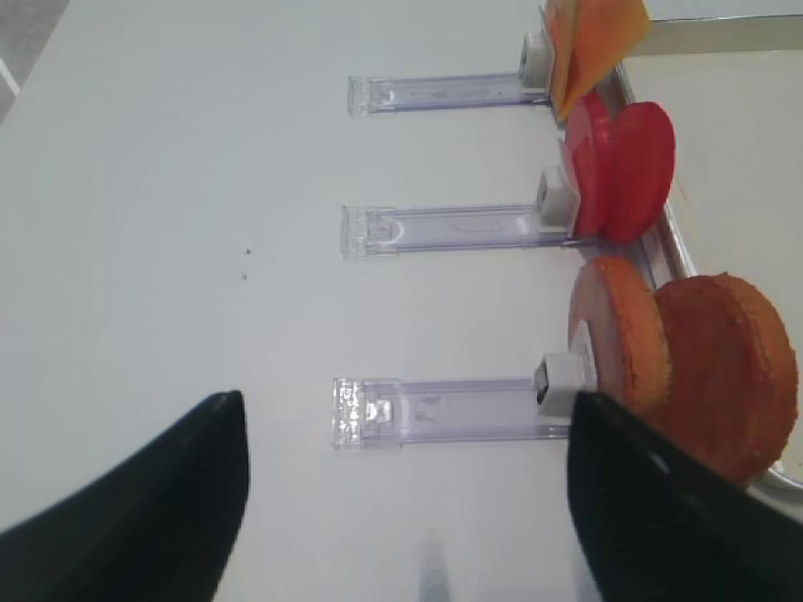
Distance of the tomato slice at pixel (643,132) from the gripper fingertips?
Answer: around 27.0 cm
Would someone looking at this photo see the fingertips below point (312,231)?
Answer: yes
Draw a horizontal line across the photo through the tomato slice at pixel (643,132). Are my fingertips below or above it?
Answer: below
